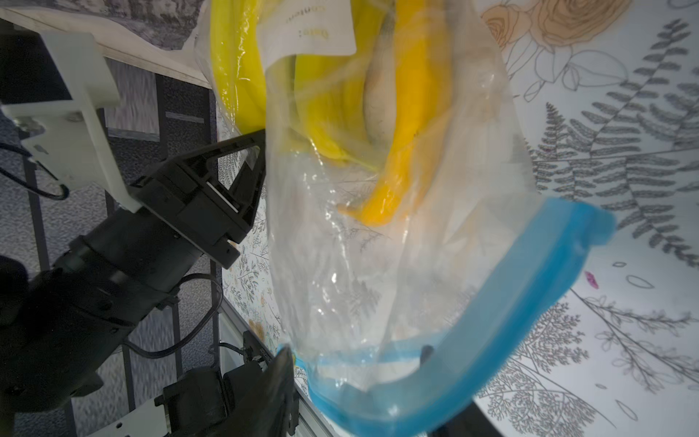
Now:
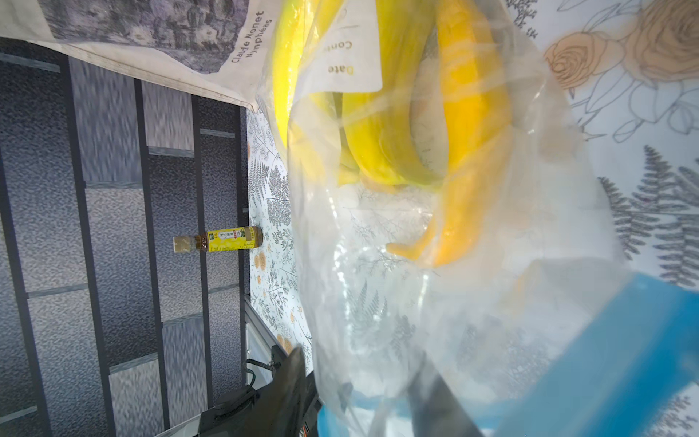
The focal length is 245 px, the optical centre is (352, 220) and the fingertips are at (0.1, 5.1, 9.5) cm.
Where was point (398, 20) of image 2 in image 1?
out of view
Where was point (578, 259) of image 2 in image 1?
[509, 195]
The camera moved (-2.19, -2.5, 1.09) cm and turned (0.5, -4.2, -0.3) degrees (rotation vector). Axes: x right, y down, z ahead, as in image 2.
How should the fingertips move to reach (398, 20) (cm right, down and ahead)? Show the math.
Match in image 1: out of view, so can't triangulate
Estimated depth ≈ 14.6 cm
Right of the camera ≈ 2.7 cm
Down from the camera ≈ -11.1 cm
From the fingertips = (right, down, depth) − fingertips = (2.7, -11.1, 14.6) − (0.1, 5.1, 9.5) = (2.6, -16.2, 5.1) cm
Between the fingers? no
